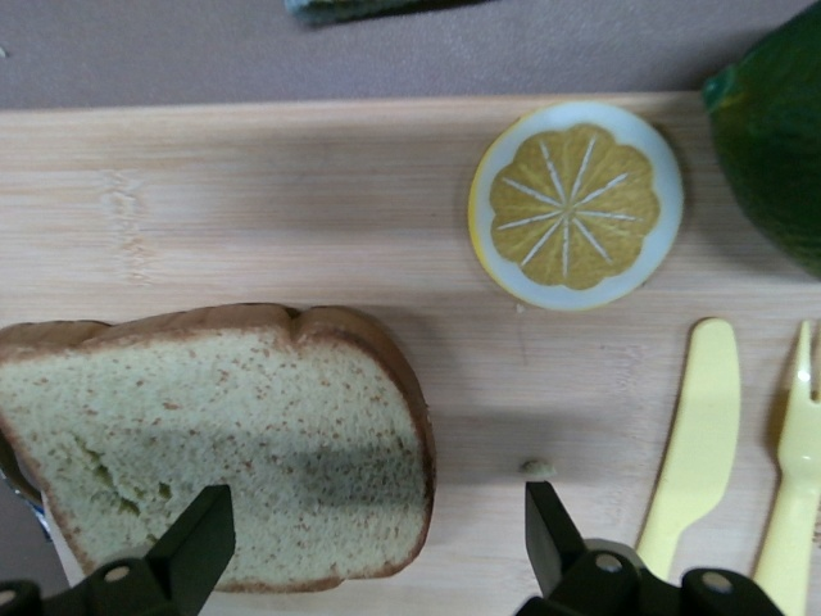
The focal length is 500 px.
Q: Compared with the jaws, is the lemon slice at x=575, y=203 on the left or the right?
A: Right
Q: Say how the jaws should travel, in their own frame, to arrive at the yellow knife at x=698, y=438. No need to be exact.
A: Right 11 centimetres, up 2 centimetres and forward 0 centimetres
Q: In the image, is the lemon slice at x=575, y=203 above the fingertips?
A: Yes
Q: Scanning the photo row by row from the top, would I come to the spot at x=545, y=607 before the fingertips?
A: No
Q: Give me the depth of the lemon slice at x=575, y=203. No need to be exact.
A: ~14 centimetres
